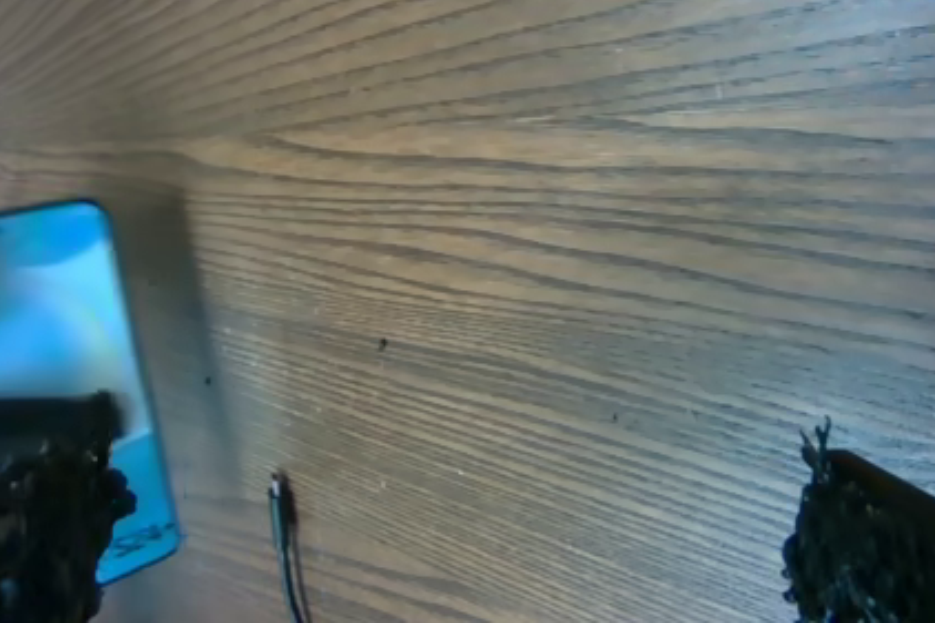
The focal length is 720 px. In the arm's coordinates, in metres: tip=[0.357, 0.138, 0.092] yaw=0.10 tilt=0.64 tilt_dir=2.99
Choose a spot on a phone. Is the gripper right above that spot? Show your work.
Phone: at (3, 280)
Going straight down, the gripper lands at: (710, 272)
Offset right in the image ≈ -0.225 m
Offset up in the image ≈ -0.033 m
Image right, in the arm's axes = (cos(yaw), sin(yaw)) = (cos(0.10), sin(0.10)) = (0.995, 0.100)
Image up, in the arm's axes = (-sin(yaw), cos(yaw)) = (-0.100, 0.995)
Move = offset right · image right + offset up · image up = -0.225 · (0.995, 0.100) + (-0.033) · (-0.100, 0.995) = (-0.221, -0.055) m
Target = tip + move = (0.357, 0.138) + (-0.221, -0.055) = (0.136, 0.083) m
Length of the move = √((-0.221)² + (-0.055)²) = 0.228 m
Lined up (within 0.02 m)? 0.228 ≥ 0.02, so no
